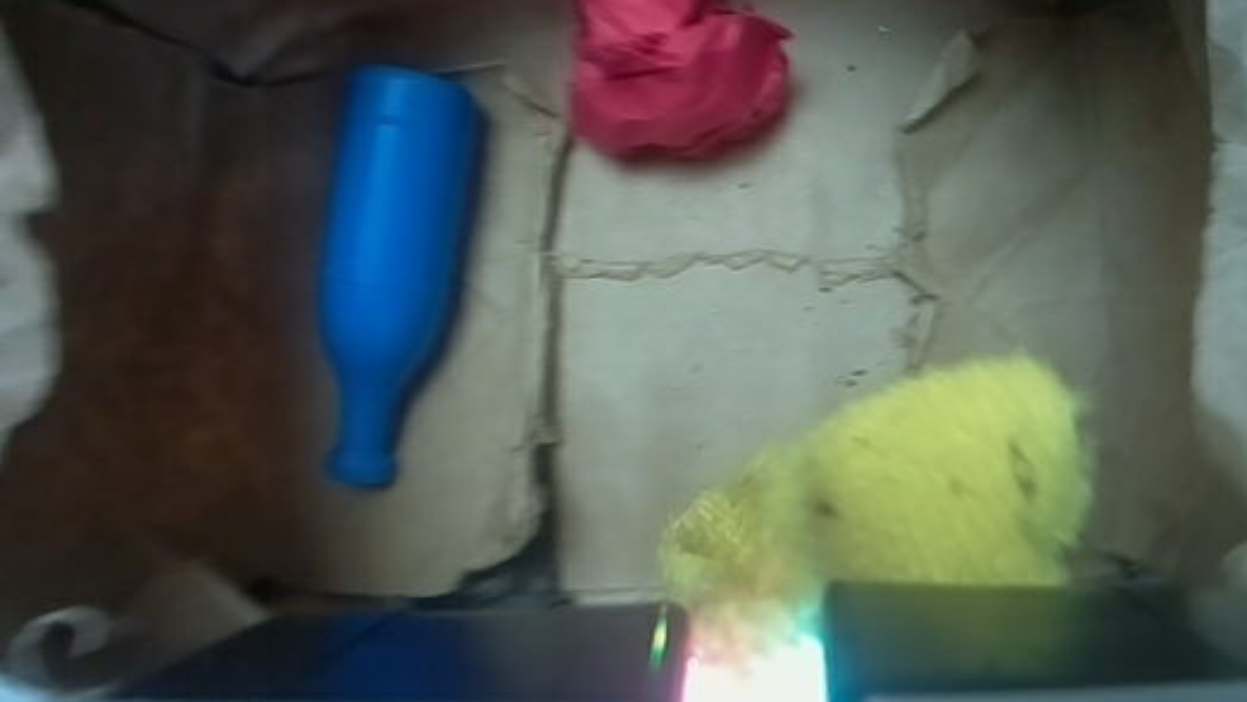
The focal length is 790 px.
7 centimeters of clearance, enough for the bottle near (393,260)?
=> Yep
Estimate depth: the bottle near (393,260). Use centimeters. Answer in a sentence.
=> The bottle near (393,260) has a depth from the camera of 20.8 centimeters.
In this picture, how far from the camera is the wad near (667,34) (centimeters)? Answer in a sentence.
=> The camera sees the wad near (667,34) at a depth of 17.5 centimeters.
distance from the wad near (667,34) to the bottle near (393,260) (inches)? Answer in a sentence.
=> A straight line from the wad near (667,34) to the bottle near (393,260) would be 3.7 inches long.
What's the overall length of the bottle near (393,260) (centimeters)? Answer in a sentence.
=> Taking its longest dimension, the bottle near (393,260) measures about 11.5 centimeters.
